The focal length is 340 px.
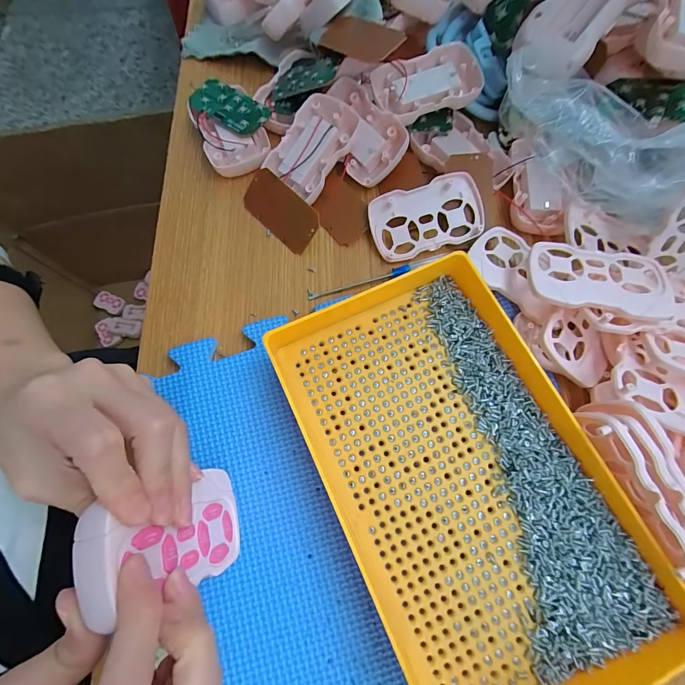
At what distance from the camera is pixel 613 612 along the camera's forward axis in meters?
0.183

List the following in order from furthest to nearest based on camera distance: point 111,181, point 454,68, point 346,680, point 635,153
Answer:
point 111,181, point 454,68, point 635,153, point 346,680

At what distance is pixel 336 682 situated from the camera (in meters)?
0.191

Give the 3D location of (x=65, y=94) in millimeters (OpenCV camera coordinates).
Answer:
(-1054, -945, 1290)

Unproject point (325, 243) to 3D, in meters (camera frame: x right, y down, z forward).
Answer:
(-0.014, -0.082, 0.281)

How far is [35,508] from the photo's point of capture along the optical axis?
0.245 meters

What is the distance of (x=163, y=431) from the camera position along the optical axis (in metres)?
0.154

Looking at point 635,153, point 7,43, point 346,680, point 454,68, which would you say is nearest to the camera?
point 346,680

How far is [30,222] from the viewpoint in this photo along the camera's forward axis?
0.768m

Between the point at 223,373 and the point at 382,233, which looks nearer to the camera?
the point at 223,373

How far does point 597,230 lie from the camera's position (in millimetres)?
264

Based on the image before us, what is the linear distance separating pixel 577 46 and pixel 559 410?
256 millimetres

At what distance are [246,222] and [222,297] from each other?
0.070m

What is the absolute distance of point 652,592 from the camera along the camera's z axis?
18.3cm

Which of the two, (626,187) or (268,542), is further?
(626,187)

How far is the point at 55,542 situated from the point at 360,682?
216 mm

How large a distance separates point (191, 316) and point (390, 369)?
0.525 ft

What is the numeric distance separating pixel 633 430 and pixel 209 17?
1.698 ft

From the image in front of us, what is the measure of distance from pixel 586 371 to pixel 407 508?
0.506ft

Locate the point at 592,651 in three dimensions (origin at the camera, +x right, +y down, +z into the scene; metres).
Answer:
(0.133, 0.165, 0.181)

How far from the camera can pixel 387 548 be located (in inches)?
7.92

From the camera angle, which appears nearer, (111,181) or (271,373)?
(271,373)

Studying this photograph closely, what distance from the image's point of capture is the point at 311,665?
19.3 cm
